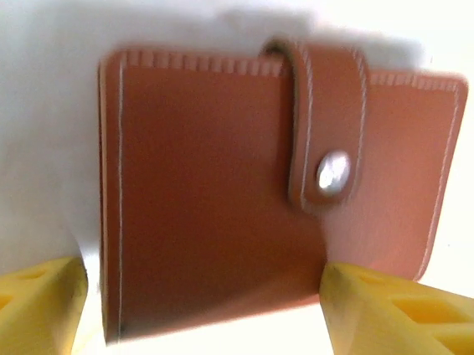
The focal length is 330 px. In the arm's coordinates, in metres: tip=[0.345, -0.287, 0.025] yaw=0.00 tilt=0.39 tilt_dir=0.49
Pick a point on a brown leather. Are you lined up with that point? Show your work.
Brown leather: at (208, 137)
Going straight down, the gripper lands at: (203, 277)
Offset right in the picture ≈ -0.002 m
Offset up in the picture ≈ 0.043 m
Picture right, in the arm's axes = (cos(yaw), sin(yaw)) = (cos(0.00), sin(0.00)) = (1.000, 0.000)
Picture up, in the arm's axes = (-sin(yaw), cos(yaw)) = (0.000, 1.000)
Move = offset right × picture right + offset up × picture up = -0.002 × (1.000, 0.000) + 0.043 × (0.000, 1.000) = (-0.002, 0.043) m
Target = tip + move = (0.345, -0.287) + (-0.002, 0.043) = (0.343, -0.244) m
Length of the move = √((-0.002)² + 0.043²) = 0.043 m
Lined up (within 0.02 m)? 0.043 ≥ 0.02, so no
